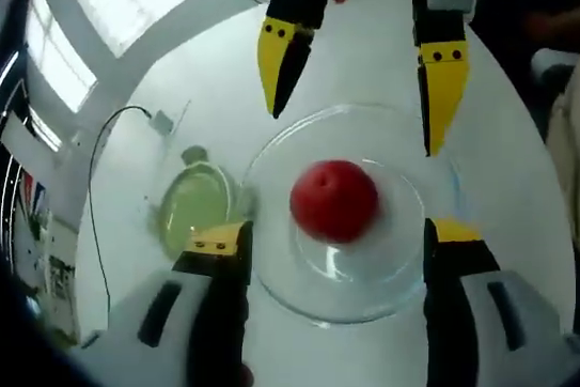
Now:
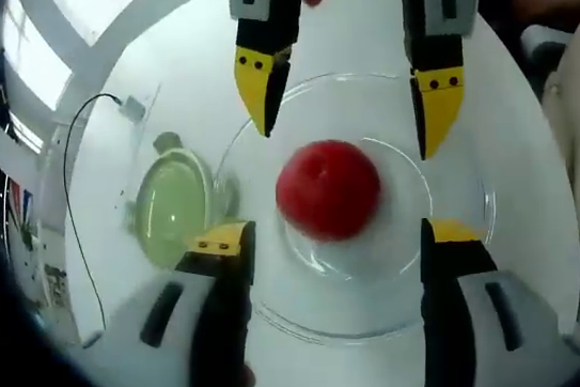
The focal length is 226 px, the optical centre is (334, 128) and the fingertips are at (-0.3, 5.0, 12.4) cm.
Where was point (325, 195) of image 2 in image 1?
[328, 202]
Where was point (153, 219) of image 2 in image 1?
[173, 224]
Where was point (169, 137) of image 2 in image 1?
[196, 150]
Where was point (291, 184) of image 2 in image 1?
[301, 192]
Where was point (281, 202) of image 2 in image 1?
[293, 210]
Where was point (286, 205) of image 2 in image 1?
[297, 211]
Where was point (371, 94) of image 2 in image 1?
[377, 122]
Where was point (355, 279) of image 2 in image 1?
[356, 279]
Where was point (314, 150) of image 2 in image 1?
[323, 164]
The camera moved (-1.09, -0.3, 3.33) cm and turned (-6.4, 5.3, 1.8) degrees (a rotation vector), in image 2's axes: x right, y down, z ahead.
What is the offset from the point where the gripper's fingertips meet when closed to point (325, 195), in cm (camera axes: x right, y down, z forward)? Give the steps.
Match in image 1: (328, 202)
Lens distortion: too large to triangulate
Estimated depth ≈ 12.3 cm
Right of the camera = (x − centre x) × depth ÷ focal length = (325 − 334) × 12.3 ÷ 226 = -0.5 cm
Down from the camera = (y − centre y) × depth ÷ focal length = (195 − 128) × 12.3 ÷ 226 = 3.6 cm
Offset = (right, down, depth) − fingertips = (-0.5, 3.6, 12.3) − (-0.3, 5.0, 12.4) = (-0.2, -1.4, -0.1) cm
Is that point where the fingertips would close? maybe
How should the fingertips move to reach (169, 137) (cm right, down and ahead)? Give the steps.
Match in image 1: (196, 150)
Lens distortion: too large to triangulate
Estimated depth ≈ 24.3 cm
Right of the camera ≈ -22.0 cm
Down from the camera ≈ 1.2 cm
Offset = (right, down, depth) − fingertips = (-22.0, 1.2, 24.3) − (-0.3, 5.0, 12.4) = (-21.7, -3.8, 11.9) cm
Is that point where the fingertips would close? no
